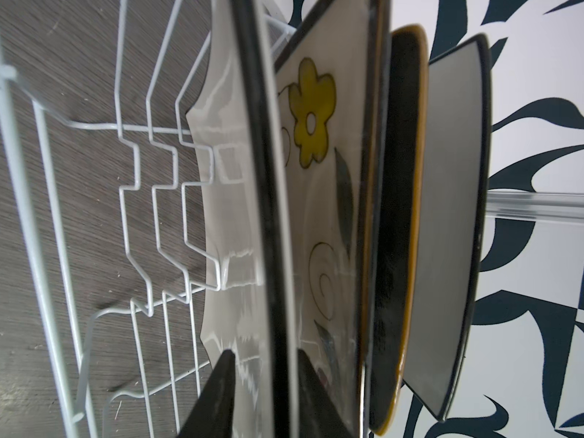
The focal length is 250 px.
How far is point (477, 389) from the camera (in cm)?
39.0
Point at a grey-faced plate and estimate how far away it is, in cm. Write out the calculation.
Position in the image: (457, 139)
Edge pixels: (434, 416), (464, 42)
Apparent size = sqrt((464 - 434)^2 + (416 - 42)^2) = 375 px
Real size ≈ 20.9 cm
Depth = focal length * real size / apparent size = 250 * 20.9 / 375 = 13.9 cm
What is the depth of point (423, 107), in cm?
10.3
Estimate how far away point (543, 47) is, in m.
0.258
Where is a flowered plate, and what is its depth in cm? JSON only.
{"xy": [314, 110], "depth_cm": 11.3}
